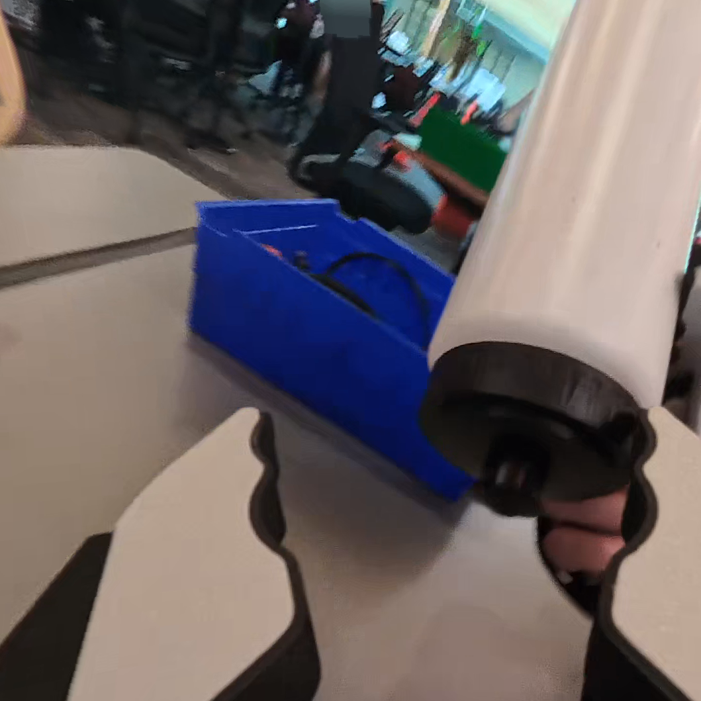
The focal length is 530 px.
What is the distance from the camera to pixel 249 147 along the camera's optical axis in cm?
382.0

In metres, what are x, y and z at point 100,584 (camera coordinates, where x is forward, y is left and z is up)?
(0.081, 0.035, -0.035)

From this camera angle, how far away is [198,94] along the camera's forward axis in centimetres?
367.4

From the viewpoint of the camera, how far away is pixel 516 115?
3220 mm

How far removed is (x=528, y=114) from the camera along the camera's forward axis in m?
0.184

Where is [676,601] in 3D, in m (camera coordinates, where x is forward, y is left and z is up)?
(0.061, -0.045, -0.035)

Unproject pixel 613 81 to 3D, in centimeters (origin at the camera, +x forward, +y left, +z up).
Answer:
(16.5, -8.2, 7.9)

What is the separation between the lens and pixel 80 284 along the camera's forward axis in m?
0.483

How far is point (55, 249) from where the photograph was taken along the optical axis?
0.512 metres

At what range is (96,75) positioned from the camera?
3283 millimetres

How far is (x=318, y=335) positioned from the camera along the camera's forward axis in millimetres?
420

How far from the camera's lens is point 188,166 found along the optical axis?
2.996m

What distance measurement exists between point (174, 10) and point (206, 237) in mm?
2849
